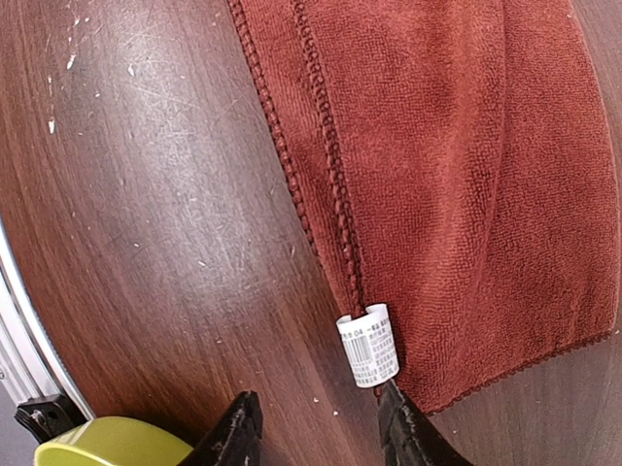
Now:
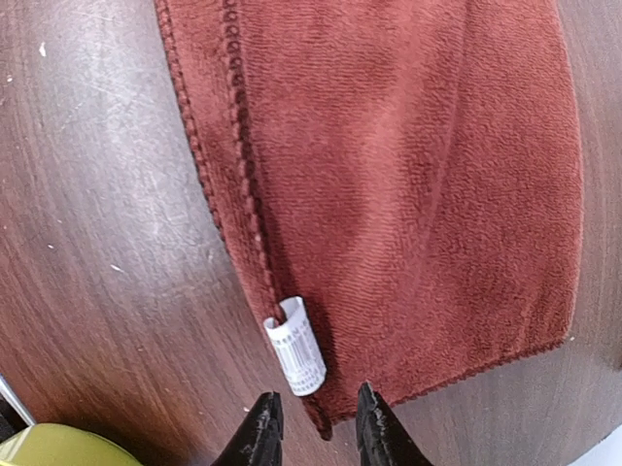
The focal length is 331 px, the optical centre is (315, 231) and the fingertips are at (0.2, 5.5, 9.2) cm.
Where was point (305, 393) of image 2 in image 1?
[369, 385]
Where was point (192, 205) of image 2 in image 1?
[278, 205]
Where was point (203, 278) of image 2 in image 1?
[285, 271]
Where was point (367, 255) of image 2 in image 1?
[444, 258]
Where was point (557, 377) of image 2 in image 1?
[605, 370]
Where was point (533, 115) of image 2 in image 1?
[568, 126]
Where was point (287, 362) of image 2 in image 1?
[354, 354]
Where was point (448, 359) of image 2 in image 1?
[507, 351]
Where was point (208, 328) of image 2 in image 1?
[287, 319]
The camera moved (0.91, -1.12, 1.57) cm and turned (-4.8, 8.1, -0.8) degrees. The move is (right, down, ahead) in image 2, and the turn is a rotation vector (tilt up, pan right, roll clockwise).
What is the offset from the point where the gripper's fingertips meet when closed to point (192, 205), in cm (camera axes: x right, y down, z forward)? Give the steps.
Same point in image 1: (278, 205)
Lens distortion: too large to triangulate
Estimated depth: about 10.1 cm
Right of the camera: about -4.0 cm
Down from the camera: about -0.8 cm
Offset = (right, down, depth) - fingertips = (-4.0, -0.8, 10.1) - (0.2, 5.5, 9.2) = (-4.2, -6.3, 0.9) cm
Between the fingers? no
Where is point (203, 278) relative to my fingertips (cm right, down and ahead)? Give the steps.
Same point in image 1: (285, 271)
Lens distortion: small
Corrected for the turn = (285, 271) rotated by (4.8, -8.1, 0.8) degrees = (237, 243)
Disparity in y = 243 - 278 = -35 px
Pixels from centre = 243 - 231 = 12 px
Depth = (focal length * move down - pixels from centre * move ahead) / disparity = (331 * (-1.12) - 12 * 1.57) / (-35) = (-370.72 - 18.84) / (-35) = -389.56 / (-35) = 11.1 cm
Right of the camera: about -4.0 cm
Down from the camera: about 1.7 cm
Offset = (right, down, depth) - fingertips = (-4.0, 1.7, 11.1) - (0.2, 5.5, 9.2) = (-4.2, -3.8, 1.9) cm
Between the fingers? no
